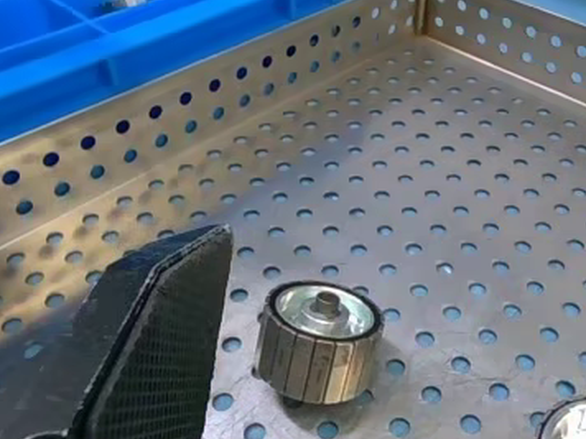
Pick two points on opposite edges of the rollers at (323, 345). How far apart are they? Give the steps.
Real size ≈ 3.4 cm
Edge pixels: (259, 333), (373, 355)
Size in pixels = √((373 - 259)² + (355 - 333)²) = 116 px
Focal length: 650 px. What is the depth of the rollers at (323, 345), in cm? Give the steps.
Depth = focal length × real size / size in pixels = 650 × 3.4 / 116 = 19.1 cm
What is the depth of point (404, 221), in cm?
25.5
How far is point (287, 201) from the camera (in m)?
0.263
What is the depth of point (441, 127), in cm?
30.9
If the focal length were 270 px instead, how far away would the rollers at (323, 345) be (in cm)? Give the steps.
Depth = focal length × real size / size in pixels = 270 × 3.4 / 116 = 7.9 cm
